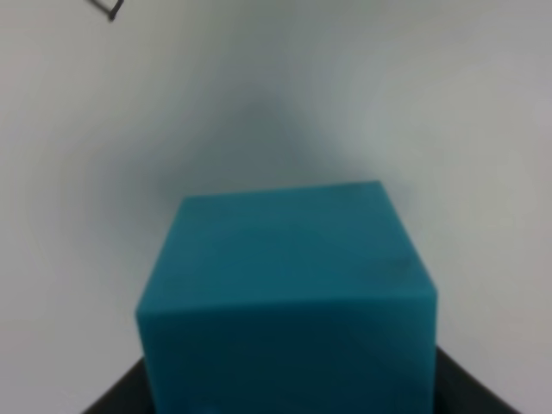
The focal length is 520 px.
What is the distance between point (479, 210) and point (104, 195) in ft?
0.536

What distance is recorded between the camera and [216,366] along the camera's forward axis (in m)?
0.072

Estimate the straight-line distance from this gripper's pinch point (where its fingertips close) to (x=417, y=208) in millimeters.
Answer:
120

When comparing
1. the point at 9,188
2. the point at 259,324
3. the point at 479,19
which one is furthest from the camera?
the point at 9,188

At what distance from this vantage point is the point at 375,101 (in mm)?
218

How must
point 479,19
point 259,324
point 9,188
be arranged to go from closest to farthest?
point 259,324 → point 479,19 → point 9,188

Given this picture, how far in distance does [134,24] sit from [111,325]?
0.134m

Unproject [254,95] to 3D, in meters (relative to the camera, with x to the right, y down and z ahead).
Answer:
(-0.011, -0.049, 0.221)

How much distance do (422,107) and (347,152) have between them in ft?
0.117

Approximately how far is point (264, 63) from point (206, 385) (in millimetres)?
168

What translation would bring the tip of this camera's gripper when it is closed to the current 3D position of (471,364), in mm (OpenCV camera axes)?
(82, 39, 114)

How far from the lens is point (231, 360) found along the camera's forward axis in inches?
2.82

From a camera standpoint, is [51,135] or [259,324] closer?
[259,324]

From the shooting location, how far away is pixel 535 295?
230 millimetres

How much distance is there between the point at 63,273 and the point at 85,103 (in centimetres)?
7.8

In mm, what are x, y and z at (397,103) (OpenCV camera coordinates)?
(48, -44, 218)

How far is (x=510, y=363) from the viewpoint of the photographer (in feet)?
0.775

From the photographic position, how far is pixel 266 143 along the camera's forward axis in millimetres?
225

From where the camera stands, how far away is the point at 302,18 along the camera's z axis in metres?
0.214

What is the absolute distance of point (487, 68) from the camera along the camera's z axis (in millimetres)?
213

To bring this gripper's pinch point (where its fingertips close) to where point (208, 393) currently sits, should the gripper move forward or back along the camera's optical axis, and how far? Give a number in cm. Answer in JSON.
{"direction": "back", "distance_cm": 4.8}

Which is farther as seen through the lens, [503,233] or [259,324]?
[503,233]

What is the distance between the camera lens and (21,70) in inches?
8.86

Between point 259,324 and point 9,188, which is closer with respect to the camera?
point 259,324

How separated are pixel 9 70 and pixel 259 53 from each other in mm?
107

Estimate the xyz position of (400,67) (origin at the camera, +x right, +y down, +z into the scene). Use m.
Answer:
(0.049, -0.058, 0.215)

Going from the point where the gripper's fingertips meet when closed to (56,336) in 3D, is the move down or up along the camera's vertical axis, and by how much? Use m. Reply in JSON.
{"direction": "down", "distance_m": 0.029}
